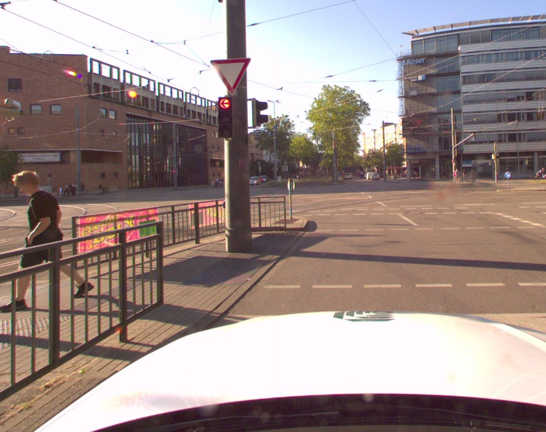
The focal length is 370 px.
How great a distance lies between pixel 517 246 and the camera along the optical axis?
21.8 feet

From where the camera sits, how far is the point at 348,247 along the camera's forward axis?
7.84 m

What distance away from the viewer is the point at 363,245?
7.89m

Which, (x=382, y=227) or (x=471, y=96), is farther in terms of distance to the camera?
(x=471, y=96)

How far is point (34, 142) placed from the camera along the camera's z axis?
60818 millimetres

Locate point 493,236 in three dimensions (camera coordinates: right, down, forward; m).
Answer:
(5.15, 0.55, 7.77)

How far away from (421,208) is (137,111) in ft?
210

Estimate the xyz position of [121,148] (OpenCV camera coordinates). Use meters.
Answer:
(-23.79, -11.22, 66.38)

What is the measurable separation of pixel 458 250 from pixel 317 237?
3.55 meters

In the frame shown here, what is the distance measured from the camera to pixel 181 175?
2992 inches

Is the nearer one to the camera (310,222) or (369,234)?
(369,234)

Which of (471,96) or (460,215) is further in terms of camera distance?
(471,96)

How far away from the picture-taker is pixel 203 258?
299 inches

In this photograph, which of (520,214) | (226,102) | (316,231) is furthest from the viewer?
(520,214)

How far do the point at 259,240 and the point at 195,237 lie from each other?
7.58 ft

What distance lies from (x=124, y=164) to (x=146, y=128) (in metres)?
7.49

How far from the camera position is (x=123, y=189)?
67.4 m

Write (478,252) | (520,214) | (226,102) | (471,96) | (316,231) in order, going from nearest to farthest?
(478,252), (226,102), (316,231), (520,214), (471,96)

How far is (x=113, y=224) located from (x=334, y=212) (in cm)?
927

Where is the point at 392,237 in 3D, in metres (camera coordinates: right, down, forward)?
(2.90, 0.54, 8.50)

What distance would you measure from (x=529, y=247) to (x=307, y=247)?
459 cm

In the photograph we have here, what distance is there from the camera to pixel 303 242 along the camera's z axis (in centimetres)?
867

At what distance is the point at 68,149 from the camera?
60489 mm
